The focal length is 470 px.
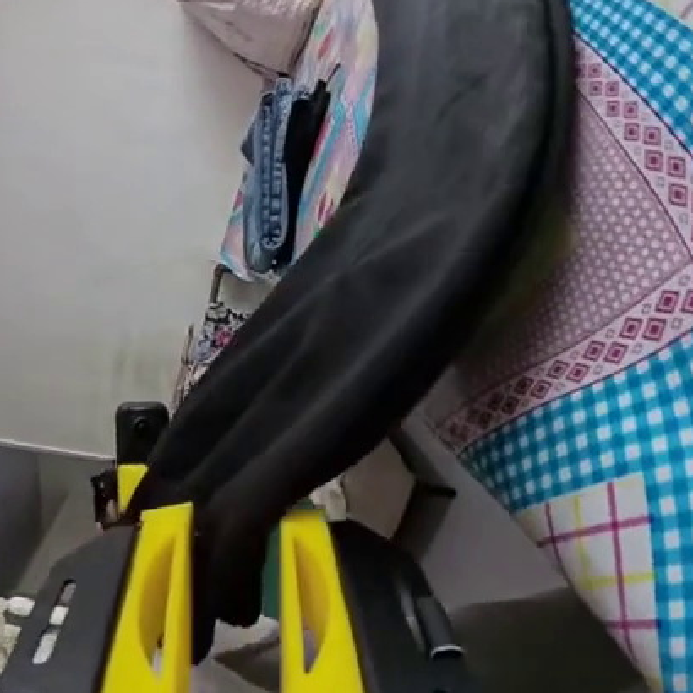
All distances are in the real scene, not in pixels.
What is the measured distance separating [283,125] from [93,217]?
1488mm

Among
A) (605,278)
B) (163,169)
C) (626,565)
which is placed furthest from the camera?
(163,169)

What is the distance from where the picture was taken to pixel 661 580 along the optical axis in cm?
12.4

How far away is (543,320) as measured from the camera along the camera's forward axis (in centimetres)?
22.6

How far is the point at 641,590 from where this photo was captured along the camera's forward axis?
0.422 ft

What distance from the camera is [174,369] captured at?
7.530ft

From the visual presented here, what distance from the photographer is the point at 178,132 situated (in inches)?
80.24

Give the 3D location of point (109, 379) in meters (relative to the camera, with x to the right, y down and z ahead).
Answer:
(-1.181, 0.110, 2.224)

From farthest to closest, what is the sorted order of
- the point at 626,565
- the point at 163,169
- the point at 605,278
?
the point at 163,169, the point at 605,278, the point at 626,565

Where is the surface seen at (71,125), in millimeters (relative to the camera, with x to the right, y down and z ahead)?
(-1132, -1099, 1911)

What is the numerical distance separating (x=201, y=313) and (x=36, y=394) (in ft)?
3.211

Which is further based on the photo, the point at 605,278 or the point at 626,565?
the point at 605,278

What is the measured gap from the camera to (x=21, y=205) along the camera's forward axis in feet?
6.339

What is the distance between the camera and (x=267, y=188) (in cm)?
97.9

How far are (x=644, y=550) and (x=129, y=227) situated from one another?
231.6 centimetres

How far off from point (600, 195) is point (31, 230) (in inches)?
94.59

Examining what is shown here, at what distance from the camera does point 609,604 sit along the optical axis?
14.0 centimetres

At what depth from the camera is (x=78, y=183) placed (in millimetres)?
1982

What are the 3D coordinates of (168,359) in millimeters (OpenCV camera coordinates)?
(-868, 31, 2276)

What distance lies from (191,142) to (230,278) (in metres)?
0.646

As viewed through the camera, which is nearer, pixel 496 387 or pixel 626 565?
pixel 626 565

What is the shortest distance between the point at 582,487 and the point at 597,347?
0.188ft
